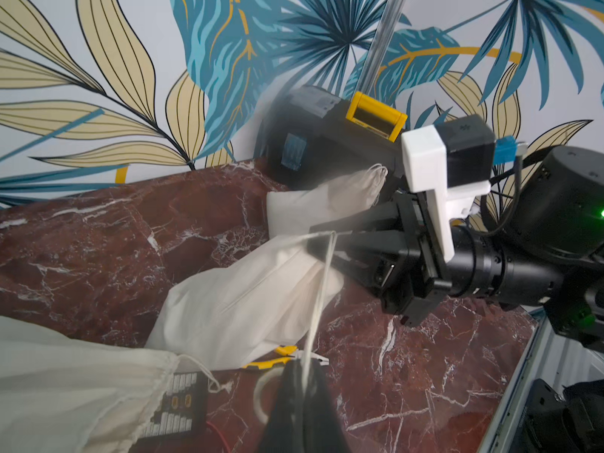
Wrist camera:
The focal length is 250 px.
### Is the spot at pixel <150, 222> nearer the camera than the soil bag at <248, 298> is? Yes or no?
No

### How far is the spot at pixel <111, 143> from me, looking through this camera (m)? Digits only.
0.470

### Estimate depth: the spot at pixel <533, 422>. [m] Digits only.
0.413

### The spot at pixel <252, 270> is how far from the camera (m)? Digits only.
0.245

